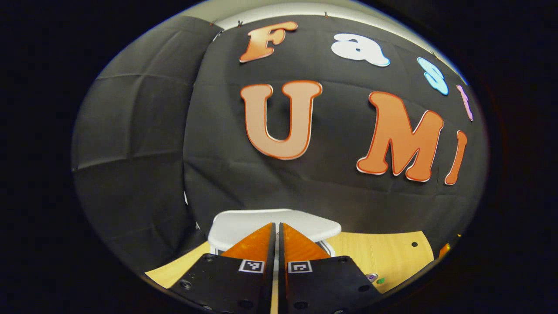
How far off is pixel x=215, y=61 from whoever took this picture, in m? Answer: ~0.500 metres
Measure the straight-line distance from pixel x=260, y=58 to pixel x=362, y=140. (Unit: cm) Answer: ~55.9 centimetres
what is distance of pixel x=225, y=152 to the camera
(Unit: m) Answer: ~0.596 metres
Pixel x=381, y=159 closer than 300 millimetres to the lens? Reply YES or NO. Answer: NO
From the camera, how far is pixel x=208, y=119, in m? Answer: ~0.569 metres
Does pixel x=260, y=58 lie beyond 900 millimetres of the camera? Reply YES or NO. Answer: NO
